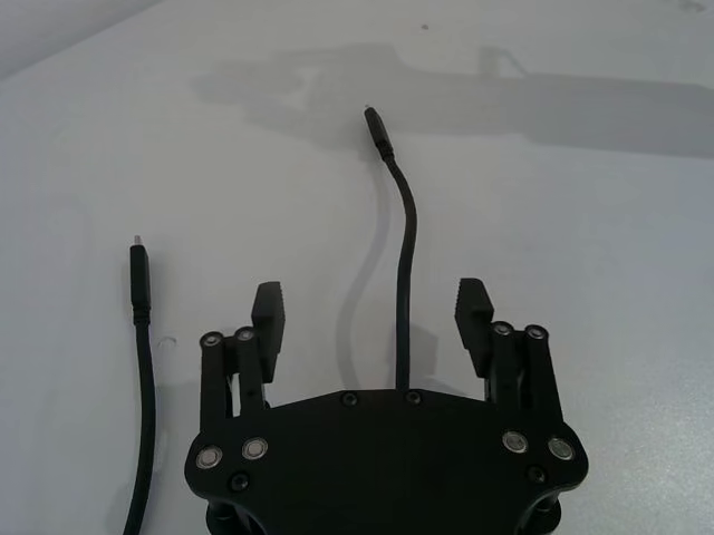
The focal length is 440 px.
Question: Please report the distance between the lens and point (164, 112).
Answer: About 0.245 meters.

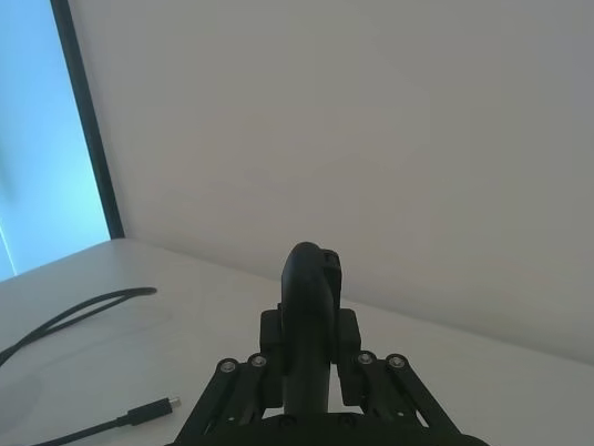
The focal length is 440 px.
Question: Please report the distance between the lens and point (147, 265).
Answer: About 0.541 meters.

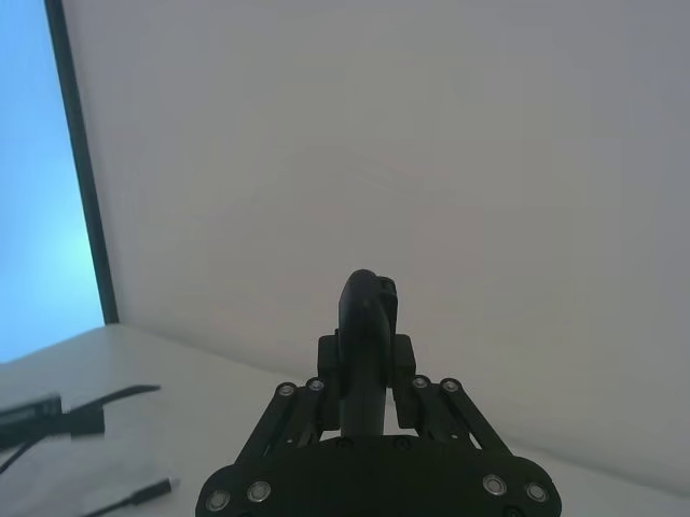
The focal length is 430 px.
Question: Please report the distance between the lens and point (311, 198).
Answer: About 0.463 meters.

